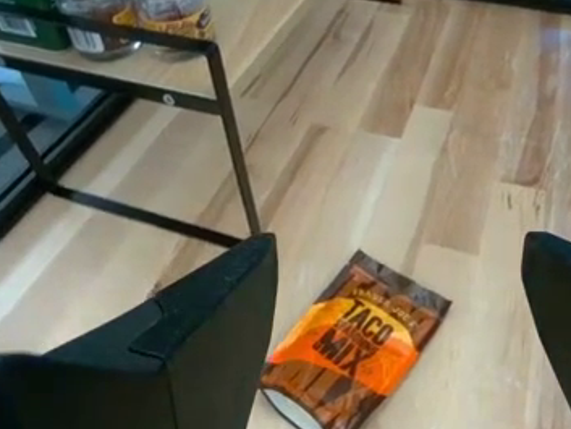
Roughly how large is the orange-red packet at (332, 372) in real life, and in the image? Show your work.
Actual size ~ 12.6 cm
Opposite edges: (292, 423), (407, 279)
Apparent size = sqrt((407 - 292)**2 + (423 - 279)**2) = 184 px
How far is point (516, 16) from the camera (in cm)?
64.3
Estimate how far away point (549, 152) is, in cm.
47.3
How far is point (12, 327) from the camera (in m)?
0.362
